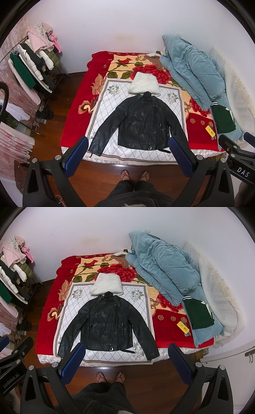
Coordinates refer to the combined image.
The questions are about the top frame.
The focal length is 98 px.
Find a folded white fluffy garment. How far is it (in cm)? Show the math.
Pixel: (144, 84)
Opposite edges: (131, 82), (159, 85)
Span in pixels = √((159 - 131)² + (85 - 82)²) = 28 px
True span ≈ 28.2 cm
Distance from the camera = focal length × true span / span in pixels = 98 × 28.2 / 28 = 98.7 cm
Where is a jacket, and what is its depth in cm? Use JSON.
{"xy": [143, 122], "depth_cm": 78.7}
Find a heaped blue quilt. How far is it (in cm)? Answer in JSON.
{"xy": [191, 71], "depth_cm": 89.3}
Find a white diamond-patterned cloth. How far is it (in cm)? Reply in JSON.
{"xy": [110, 102], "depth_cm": 90.7}
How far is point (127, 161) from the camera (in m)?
0.646
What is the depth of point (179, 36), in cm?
99.1
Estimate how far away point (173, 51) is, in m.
0.973
